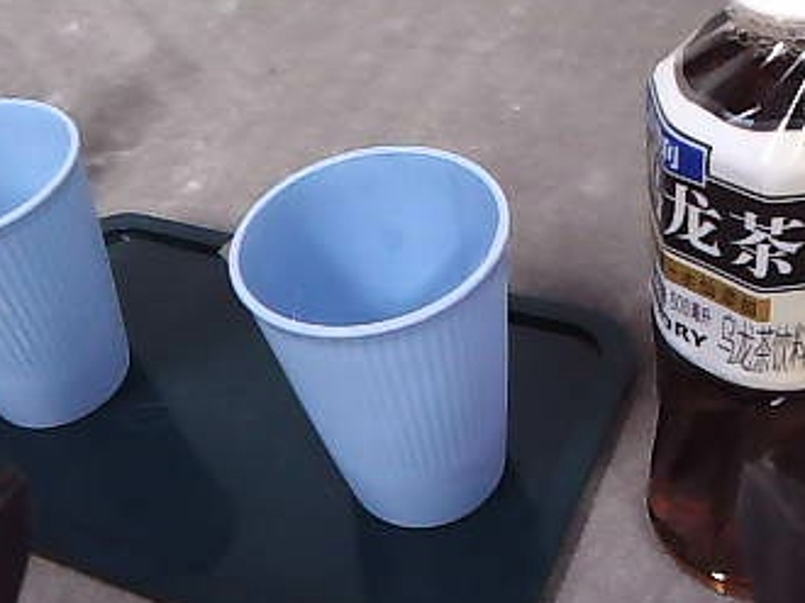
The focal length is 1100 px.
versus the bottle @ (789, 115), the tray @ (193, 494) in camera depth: farther
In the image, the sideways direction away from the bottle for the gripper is left.
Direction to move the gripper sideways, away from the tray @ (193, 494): right.
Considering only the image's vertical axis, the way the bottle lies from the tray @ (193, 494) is up.
